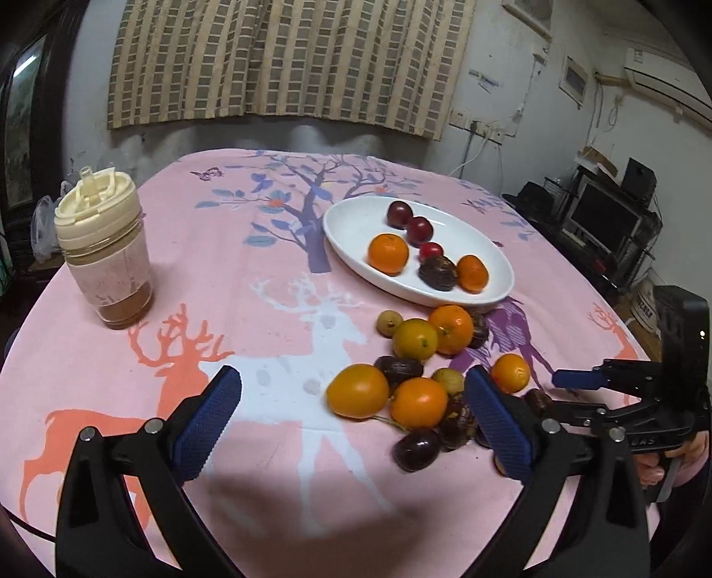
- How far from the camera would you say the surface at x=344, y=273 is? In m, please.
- 0.30 m
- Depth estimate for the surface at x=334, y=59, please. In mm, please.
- 730 mm
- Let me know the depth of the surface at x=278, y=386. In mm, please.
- 179 mm
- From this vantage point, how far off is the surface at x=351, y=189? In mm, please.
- 495 mm
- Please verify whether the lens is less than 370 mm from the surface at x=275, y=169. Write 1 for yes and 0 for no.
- 0
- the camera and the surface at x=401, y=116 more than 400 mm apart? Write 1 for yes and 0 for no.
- 1
